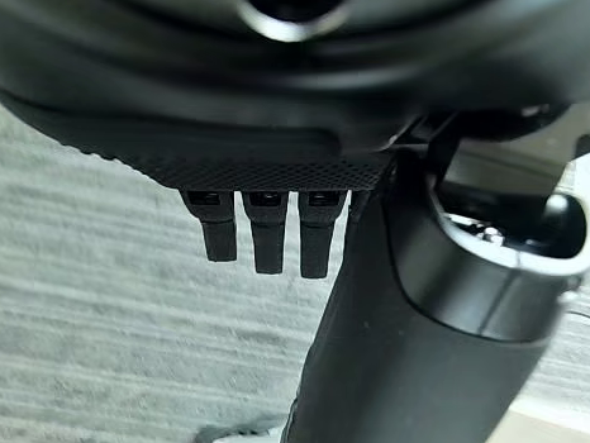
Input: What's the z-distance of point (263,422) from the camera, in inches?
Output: Around 22.5 inches.
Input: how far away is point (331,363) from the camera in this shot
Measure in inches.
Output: Around 3.1 inches.
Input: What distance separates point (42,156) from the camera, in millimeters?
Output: Around 595 millimeters.
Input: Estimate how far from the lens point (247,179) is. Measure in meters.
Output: Around 0.086 meters.
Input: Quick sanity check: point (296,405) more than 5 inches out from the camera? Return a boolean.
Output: False
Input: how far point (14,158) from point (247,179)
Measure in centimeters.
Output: Around 65.4 centimeters.
